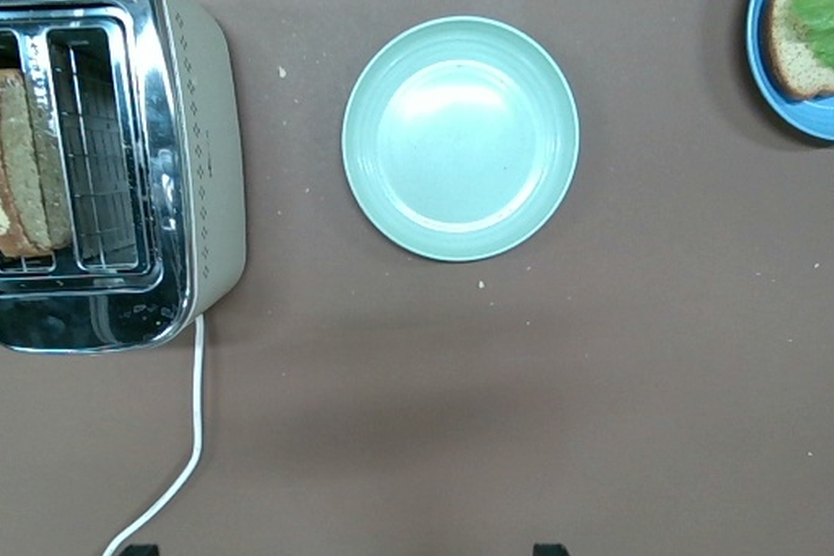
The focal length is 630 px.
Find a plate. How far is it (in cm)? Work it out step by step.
Position in the image: (460, 117)
Edge pixels: (460, 17), (460, 260)
Span in the image = 260 - 17 = 243 px
True span ≈ 19.8 cm
Depth = focal length × true span / span in the image = 630 × 19.8 / 243 = 51.3 cm
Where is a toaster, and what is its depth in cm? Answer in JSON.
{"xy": [125, 64], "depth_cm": 36.1}
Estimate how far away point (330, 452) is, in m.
0.615
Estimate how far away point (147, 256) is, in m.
0.386
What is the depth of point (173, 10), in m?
0.374
